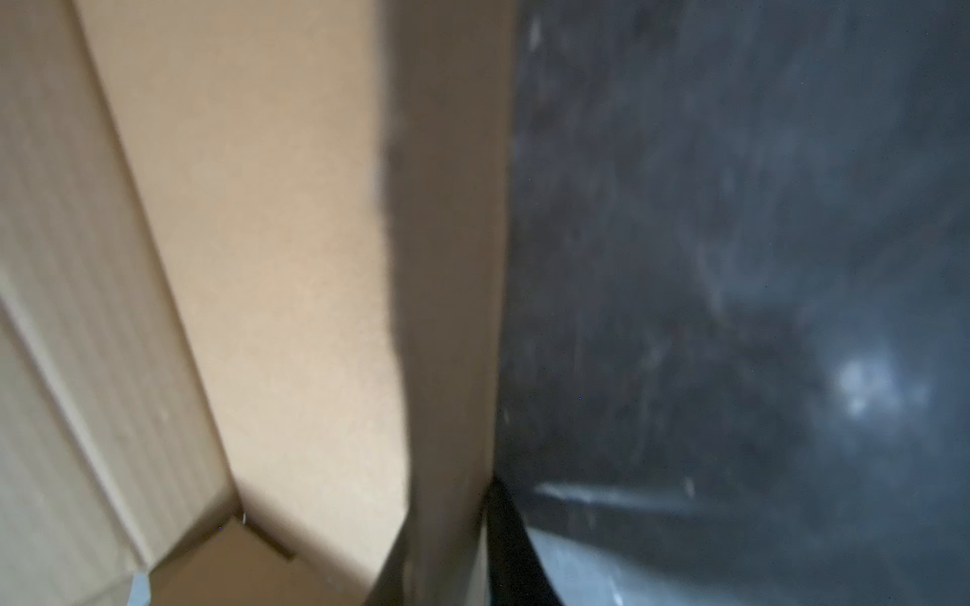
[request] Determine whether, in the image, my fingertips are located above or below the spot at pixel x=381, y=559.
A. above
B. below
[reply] A
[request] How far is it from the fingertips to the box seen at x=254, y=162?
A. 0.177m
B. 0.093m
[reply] B
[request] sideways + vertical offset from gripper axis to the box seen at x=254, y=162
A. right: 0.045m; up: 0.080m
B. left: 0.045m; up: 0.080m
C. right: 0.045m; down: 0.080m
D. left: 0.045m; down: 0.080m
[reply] B
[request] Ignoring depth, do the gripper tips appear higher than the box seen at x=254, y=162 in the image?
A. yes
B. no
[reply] B
